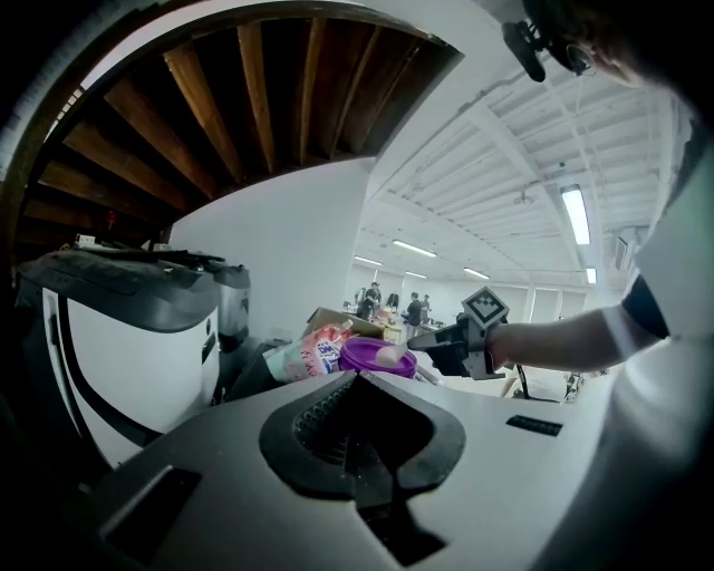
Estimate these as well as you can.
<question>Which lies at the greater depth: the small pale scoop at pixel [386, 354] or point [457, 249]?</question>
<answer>My answer is point [457, 249].</answer>
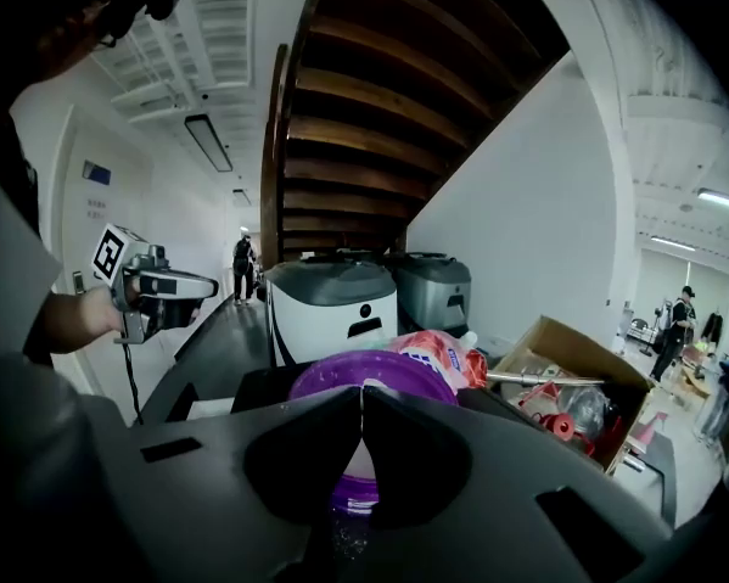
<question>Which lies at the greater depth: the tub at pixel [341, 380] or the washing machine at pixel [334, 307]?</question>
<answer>My answer is the washing machine.</answer>
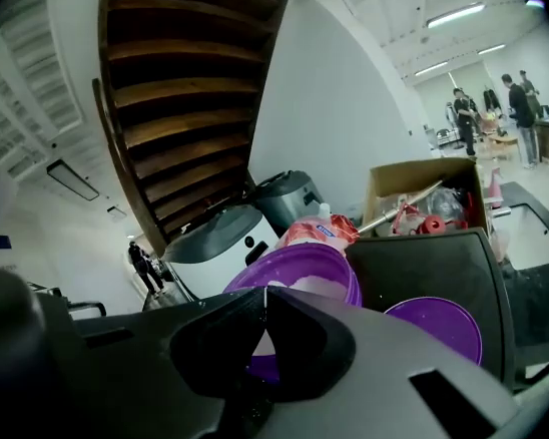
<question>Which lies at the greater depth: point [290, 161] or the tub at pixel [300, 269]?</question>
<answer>My answer is point [290, 161].</answer>
